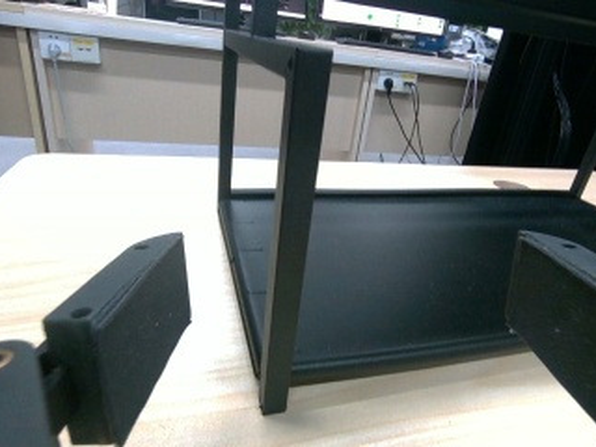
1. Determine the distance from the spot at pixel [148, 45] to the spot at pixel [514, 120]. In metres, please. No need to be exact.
1.18 metres
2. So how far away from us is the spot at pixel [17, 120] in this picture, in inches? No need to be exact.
50 inches
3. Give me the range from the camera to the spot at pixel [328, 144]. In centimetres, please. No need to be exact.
155 centimetres
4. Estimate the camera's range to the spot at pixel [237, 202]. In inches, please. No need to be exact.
12 inches
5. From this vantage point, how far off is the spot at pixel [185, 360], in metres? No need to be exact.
0.18 metres
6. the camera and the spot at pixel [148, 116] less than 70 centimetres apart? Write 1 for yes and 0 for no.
0
